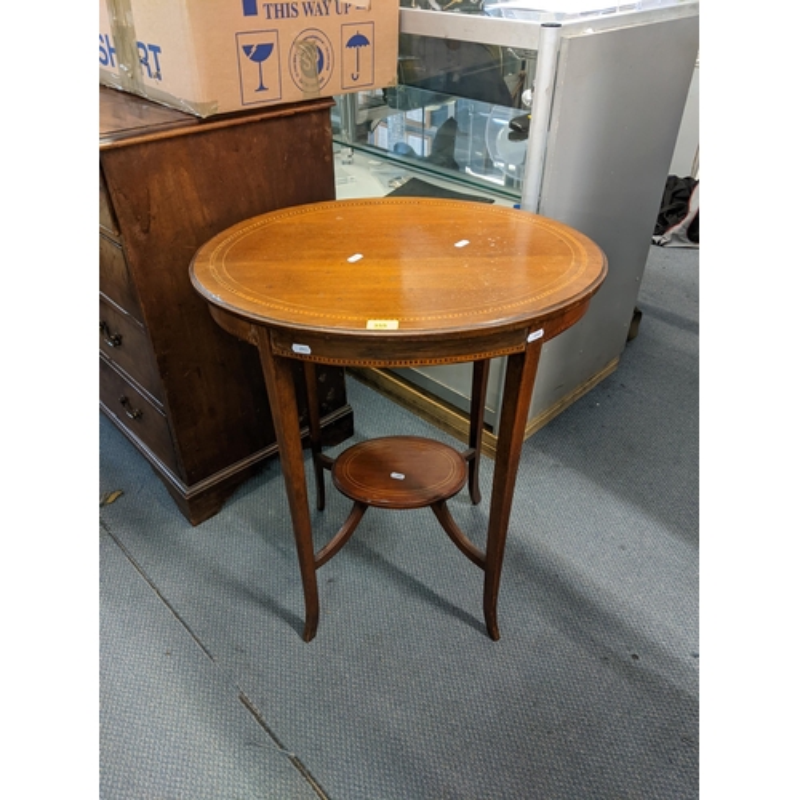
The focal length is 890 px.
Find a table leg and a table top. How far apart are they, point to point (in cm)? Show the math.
Table leg: at (292, 468), depth ≈ 153.3 cm
Table top: at (399, 268), depth ≈ 145.1 cm
Gap across the image ≈ 38.0 cm
Depth gap = 153.3 − 145.1 = 8.2 cm
Distance = √(gap across the image² + depth gap²) = √(38.0² + 8.2²) = 38.9 cm
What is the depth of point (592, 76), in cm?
178.7
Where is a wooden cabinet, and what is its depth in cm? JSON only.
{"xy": [160, 301], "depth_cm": 171.7}
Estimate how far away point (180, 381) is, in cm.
182.4
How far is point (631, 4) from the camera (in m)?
1.86
